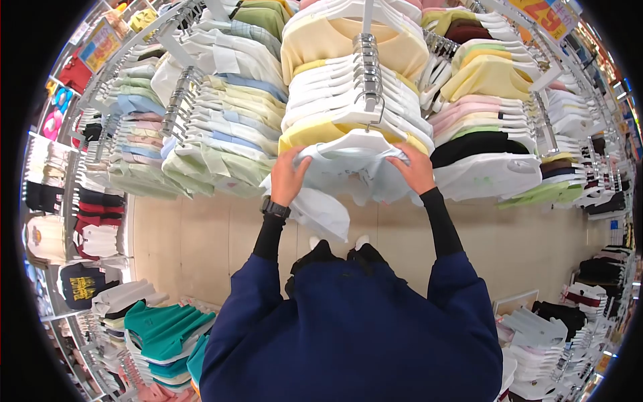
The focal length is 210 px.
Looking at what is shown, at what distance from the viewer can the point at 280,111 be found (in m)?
0.648

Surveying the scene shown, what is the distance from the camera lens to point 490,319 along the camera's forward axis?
24.5cm

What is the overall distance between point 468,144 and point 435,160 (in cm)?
13.8

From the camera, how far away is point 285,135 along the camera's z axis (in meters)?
0.506

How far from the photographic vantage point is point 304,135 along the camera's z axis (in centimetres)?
49.4

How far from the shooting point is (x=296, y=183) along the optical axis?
1.373ft

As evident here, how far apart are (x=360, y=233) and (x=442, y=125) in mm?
1032

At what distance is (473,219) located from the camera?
157.9 cm

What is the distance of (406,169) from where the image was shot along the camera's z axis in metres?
0.420

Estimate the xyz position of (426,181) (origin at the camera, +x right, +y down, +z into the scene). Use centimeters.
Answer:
(19.0, -5.8, 40.5)

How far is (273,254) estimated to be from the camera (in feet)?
1.365

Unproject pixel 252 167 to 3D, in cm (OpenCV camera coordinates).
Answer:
(-22.5, -11.1, 51.2)

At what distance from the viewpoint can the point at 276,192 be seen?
0.402 metres

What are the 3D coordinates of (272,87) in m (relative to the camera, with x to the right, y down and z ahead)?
(-0.208, -0.393, 0.565)
